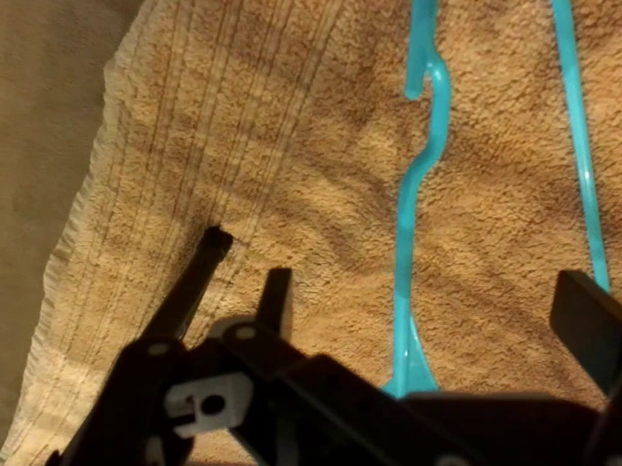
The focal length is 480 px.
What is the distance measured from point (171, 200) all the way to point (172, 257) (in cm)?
4.1

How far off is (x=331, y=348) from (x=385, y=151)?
0.143 meters

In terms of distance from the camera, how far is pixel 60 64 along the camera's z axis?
3.623 feet

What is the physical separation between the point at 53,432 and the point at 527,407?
18.24 inches

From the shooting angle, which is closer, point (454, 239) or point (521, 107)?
point (521, 107)

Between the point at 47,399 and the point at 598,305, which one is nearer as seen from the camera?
the point at 598,305

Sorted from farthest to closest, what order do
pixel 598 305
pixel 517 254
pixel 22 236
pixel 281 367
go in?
pixel 22 236, pixel 517 254, pixel 598 305, pixel 281 367

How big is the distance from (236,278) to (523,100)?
0.601 feet

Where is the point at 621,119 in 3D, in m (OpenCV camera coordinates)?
(0.133, -0.049, 0.203)

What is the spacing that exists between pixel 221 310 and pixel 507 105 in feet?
0.677

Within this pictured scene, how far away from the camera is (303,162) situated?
0.791 ft

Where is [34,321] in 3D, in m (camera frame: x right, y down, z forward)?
(-0.933, 0.301, 1.680)

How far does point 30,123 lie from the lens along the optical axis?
121.1 centimetres

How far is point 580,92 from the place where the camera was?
0.650 ft

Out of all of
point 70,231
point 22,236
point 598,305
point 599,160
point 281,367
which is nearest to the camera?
point 281,367

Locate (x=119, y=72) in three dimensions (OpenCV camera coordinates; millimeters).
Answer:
(-93, -78, 241)

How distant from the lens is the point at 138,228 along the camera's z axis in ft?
0.939

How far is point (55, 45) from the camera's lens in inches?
42.61

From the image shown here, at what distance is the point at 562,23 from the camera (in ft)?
0.608

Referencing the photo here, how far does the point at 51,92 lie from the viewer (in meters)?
1.150

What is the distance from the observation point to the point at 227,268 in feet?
0.959

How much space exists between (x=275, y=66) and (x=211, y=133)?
0.048m

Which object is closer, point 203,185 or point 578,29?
point 578,29
